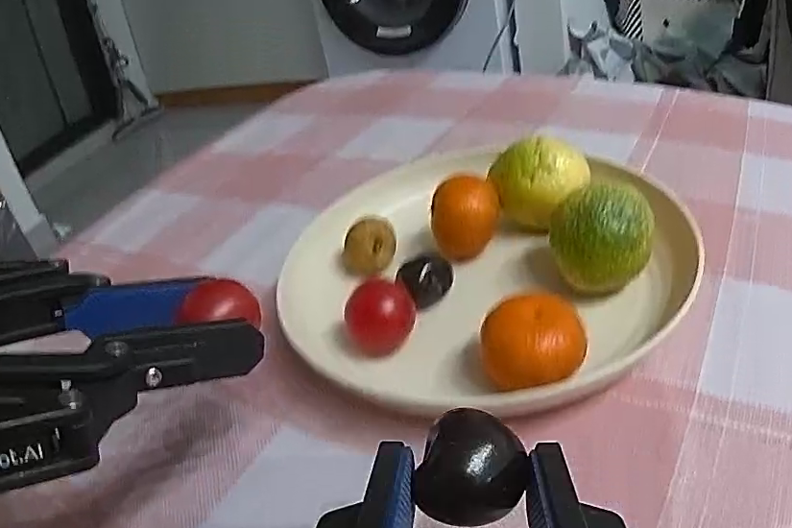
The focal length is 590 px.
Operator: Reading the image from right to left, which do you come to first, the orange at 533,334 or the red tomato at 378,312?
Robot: The orange
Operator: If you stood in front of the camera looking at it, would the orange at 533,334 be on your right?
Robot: No
